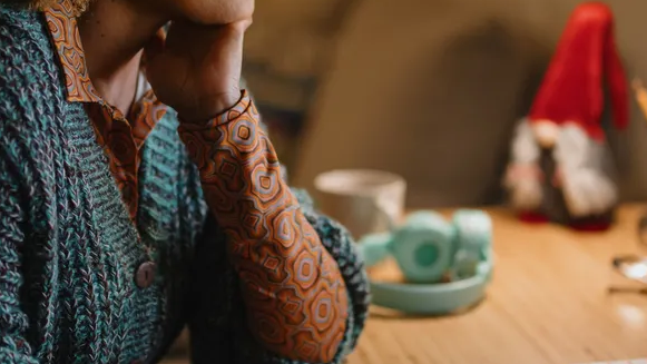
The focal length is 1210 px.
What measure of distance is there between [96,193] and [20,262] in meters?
0.14

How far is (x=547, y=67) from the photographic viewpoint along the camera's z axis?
6.75 feet

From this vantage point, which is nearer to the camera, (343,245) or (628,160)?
(343,245)

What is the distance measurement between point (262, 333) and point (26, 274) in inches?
12.9

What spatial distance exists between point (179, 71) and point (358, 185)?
504 mm

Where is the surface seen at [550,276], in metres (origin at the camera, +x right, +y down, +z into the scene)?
(0.30, 0.12, 1.60)

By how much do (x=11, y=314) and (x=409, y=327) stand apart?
0.57 meters

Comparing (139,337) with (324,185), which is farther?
(324,185)

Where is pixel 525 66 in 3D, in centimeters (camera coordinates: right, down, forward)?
(34, -20, 205)

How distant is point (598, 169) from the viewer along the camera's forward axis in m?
1.80

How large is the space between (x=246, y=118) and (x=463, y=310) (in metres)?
0.41

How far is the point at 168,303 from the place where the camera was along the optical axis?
133 cm

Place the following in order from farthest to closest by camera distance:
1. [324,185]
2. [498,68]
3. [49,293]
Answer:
[498,68] > [324,185] > [49,293]

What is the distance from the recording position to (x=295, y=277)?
1.30 metres

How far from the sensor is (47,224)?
1043mm

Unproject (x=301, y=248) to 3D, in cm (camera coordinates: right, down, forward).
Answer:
(-2, 7, 131)

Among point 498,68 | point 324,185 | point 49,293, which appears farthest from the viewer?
point 498,68

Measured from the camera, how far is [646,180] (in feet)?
6.86

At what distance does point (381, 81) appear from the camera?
2028mm

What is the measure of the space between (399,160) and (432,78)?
0.15 meters

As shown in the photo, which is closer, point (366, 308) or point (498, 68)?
point (366, 308)

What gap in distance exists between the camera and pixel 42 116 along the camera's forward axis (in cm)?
106

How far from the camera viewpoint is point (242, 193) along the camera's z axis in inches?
49.2
